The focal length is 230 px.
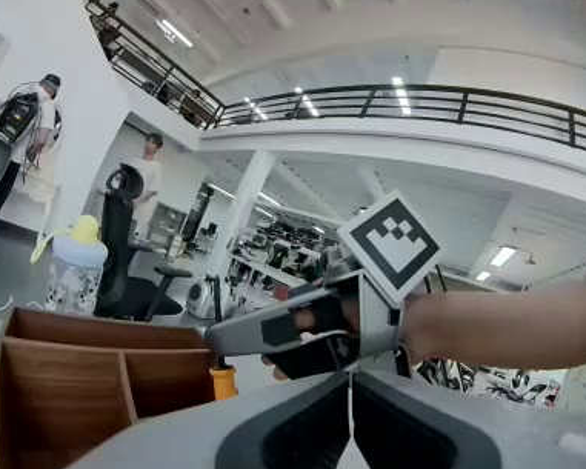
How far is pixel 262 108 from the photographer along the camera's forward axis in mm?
4446

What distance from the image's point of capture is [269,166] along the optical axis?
378.5cm

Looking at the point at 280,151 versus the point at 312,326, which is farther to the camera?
the point at 280,151

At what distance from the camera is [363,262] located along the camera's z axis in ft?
0.479

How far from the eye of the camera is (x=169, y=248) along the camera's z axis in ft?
18.995

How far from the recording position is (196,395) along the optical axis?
214 millimetres

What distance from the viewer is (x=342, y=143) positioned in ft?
9.206

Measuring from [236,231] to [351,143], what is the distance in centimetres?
202.8

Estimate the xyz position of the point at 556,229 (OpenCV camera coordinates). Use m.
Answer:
(3.390, -0.166, 1.855)

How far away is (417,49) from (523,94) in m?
1.821

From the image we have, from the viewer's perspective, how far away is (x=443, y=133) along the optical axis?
1.984m

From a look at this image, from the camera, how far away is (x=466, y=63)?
2.315 meters

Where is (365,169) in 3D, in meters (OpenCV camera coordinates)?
(0.981, -0.926, 3.113)

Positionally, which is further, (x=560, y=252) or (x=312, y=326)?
(x=560, y=252)

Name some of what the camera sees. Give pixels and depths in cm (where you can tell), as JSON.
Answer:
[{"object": "screwdriver", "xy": [222, 380], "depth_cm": 15.8}, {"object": "container", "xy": [65, 400]}]

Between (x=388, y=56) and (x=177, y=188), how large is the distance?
16.814 ft

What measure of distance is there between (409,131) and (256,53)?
441.5 centimetres

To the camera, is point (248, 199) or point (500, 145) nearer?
point (500, 145)
